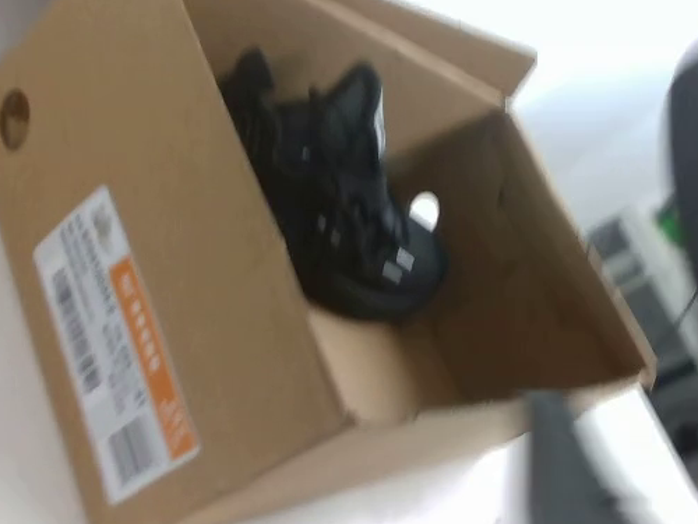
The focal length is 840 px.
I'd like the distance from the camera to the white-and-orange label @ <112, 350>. Approx. 309 mm
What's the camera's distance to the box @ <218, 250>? Approx. 282 mm
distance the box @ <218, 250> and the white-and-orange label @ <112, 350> Approx. 61 mm
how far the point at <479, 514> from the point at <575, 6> Approx. 842 mm
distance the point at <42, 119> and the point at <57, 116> Approx. 10 mm
